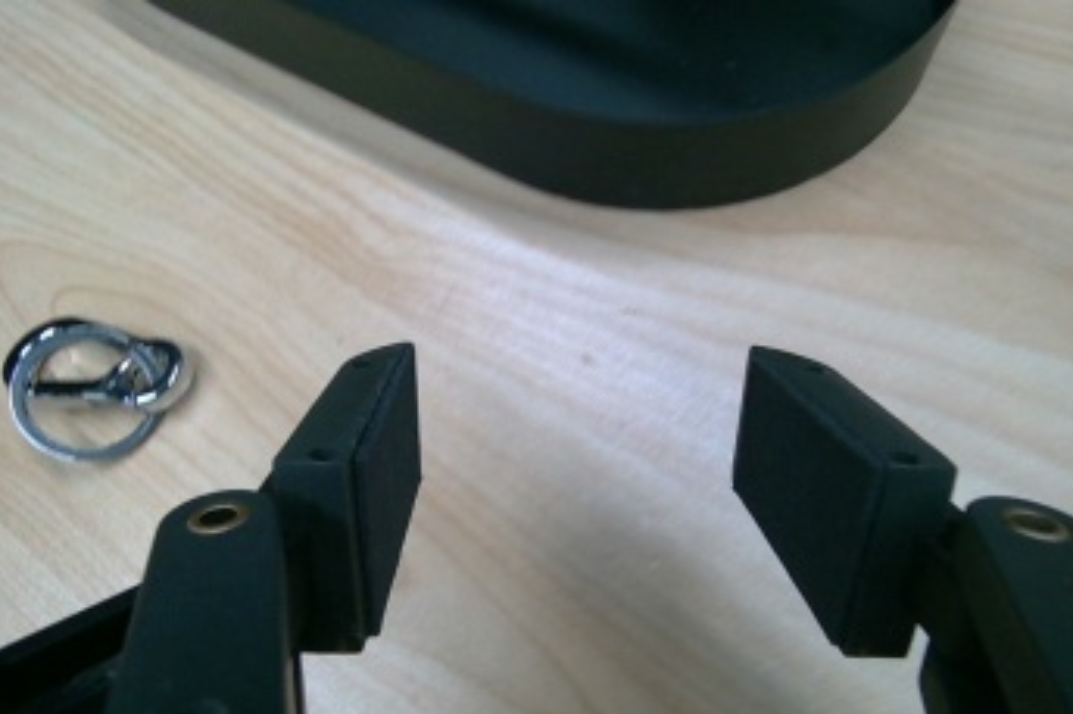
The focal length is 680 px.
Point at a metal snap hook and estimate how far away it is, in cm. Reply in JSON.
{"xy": [145, 381], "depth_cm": 15.3}
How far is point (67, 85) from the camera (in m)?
0.214
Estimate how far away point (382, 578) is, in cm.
7.9
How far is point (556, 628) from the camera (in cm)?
12.9
